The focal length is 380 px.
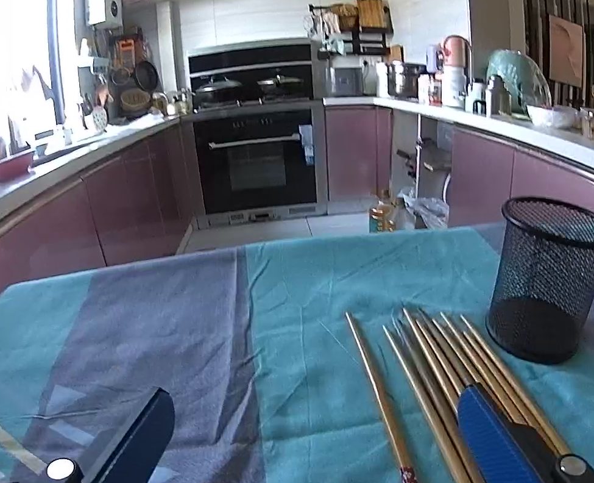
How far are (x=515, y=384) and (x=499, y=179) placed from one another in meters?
1.015

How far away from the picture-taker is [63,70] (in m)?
1.773

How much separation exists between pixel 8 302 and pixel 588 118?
1288mm

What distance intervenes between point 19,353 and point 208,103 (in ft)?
7.630

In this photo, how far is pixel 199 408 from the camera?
0.685ft

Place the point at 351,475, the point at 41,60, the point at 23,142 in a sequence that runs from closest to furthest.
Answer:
the point at 351,475
the point at 23,142
the point at 41,60

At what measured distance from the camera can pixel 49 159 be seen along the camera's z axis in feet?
4.374

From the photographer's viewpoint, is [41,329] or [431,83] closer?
[41,329]

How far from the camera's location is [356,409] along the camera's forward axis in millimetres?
202

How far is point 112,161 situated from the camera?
46.64 inches

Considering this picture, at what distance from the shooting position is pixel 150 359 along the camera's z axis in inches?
9.92

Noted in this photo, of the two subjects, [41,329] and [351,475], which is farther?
[41,329]

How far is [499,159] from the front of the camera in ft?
3.349

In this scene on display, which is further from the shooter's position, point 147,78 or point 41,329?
point 147,78

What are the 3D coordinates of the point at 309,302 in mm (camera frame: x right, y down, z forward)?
(11, 50, 308)

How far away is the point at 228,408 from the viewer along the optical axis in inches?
8.22

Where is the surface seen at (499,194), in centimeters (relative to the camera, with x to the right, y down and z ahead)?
(62.9, -16.3, 105.0)

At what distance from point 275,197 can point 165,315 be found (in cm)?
218.6

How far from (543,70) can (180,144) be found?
320.6cm

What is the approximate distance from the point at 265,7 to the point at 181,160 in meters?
1.337

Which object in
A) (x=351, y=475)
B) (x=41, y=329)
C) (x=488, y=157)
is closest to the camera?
(x=351, y=475)

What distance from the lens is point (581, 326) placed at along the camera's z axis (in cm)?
21.1

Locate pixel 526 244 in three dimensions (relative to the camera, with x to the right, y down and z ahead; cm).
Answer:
(14.4, -0.2, 20.7)
